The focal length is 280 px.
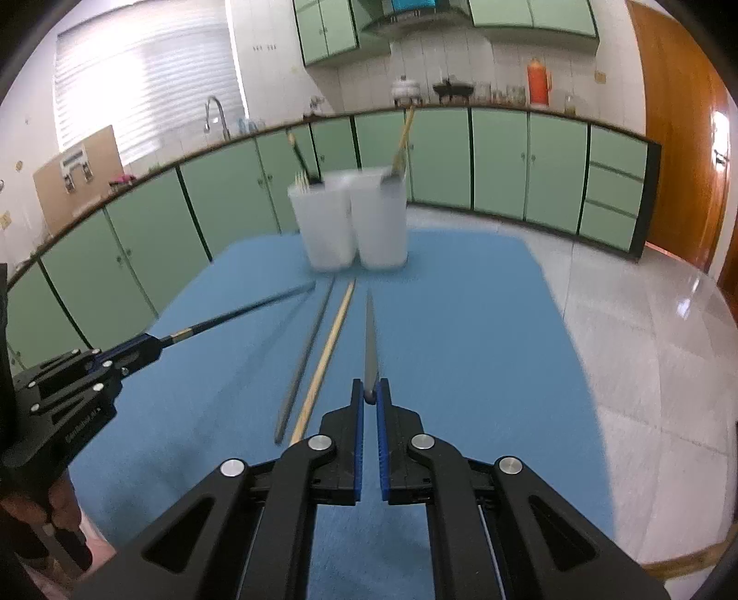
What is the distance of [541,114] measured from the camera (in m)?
1.049

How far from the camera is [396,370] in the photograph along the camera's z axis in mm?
246

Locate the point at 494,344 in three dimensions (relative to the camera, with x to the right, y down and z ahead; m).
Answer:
(0.120, 0.029, 0.252)

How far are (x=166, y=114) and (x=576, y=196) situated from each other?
104.05 inches

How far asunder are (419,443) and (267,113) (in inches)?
98.73

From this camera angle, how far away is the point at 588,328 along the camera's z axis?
2.868 ft

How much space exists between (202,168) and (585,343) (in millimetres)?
1921

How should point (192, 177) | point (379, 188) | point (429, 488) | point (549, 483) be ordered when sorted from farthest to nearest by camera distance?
point (192, 177) > point (379, 188) > point (549, 483) > point (429, 488)

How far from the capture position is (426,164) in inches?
68.47

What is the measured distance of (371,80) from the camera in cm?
197.7

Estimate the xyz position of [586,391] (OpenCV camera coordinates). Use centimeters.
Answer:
(19.2, 6.8, 18.9)

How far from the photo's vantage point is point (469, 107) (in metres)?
1.289

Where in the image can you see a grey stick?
(370,344)

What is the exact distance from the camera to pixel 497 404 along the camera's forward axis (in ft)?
0.664

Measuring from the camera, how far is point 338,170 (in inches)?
76.00

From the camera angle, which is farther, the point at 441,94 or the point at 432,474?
the point at 441,94

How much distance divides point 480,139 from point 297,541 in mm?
1876

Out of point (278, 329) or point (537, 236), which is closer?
point (278, 329)
